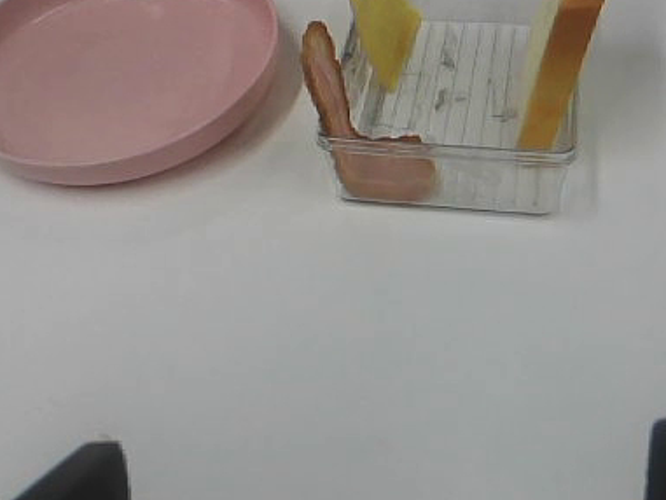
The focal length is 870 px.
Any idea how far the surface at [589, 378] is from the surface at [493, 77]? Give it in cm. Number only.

22.4

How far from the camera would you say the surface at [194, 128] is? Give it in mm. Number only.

492

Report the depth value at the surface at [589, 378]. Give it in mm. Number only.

394

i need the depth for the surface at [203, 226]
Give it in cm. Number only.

48.3

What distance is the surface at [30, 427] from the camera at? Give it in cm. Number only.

41.0

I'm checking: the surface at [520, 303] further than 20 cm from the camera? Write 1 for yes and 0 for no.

1

